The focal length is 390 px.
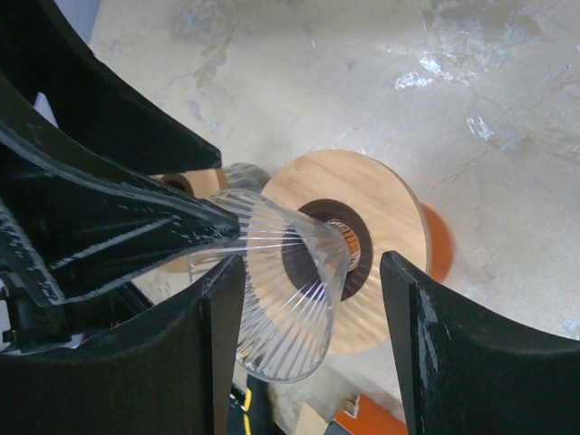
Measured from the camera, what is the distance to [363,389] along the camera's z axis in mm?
367

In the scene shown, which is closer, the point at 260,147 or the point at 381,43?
the point at 381,43

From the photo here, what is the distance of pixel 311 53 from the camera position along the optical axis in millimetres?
407

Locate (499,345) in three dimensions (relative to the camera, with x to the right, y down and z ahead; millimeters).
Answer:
(33, 20, 60)

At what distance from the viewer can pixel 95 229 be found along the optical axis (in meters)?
0.162

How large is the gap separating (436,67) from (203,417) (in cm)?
33.3

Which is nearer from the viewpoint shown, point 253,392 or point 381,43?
point 381,43

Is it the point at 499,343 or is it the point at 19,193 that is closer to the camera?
the point at 499,343

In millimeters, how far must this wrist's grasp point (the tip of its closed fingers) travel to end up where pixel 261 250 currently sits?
103

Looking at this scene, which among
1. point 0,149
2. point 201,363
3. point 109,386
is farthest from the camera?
point 0,149

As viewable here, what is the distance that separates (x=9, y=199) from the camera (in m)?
0.131

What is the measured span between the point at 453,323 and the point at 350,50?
14.01 inches

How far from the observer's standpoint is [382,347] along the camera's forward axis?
35.7 cm

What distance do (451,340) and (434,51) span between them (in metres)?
0.327

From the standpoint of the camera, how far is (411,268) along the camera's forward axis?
120 millimetres

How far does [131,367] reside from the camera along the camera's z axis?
0.061 m

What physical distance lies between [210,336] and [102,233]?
86 millimetres

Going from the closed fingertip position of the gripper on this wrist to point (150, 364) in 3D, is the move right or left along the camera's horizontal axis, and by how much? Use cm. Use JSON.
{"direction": "left", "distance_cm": 3.0}

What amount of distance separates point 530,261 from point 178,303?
0.286 m

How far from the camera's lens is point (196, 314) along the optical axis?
94 mm

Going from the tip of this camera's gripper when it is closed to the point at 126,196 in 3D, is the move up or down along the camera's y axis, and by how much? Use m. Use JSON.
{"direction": "up", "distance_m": 0.036}

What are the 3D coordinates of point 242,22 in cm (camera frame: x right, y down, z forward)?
(-5.5, -22.7, 46.2)

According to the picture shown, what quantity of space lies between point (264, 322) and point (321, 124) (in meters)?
0.230

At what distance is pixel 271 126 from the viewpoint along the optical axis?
43.5 centimetres

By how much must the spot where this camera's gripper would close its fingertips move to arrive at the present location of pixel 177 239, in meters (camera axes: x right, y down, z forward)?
(-0.057, -0.018, 0.032)

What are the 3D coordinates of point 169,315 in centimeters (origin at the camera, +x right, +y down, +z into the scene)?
(-2.7, 2.2, 9.1)

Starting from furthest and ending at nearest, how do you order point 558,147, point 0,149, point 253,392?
point 253,392, point 558,147, point 0,149
